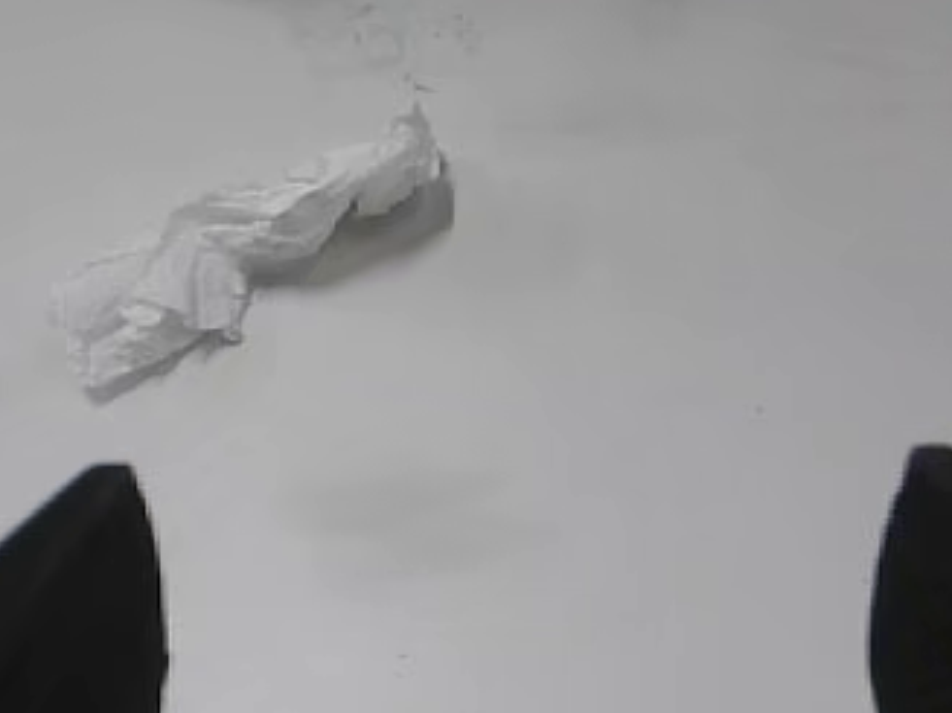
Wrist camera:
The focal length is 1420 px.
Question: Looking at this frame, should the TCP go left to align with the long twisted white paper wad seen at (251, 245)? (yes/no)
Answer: Yes.

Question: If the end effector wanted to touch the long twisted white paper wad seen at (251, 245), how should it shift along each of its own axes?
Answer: Left: 7.2 centimeters, down: 8.5 centimeters, forward: 27.0 centimeters.

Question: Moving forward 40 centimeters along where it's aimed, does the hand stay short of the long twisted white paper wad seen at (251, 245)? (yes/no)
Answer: No.

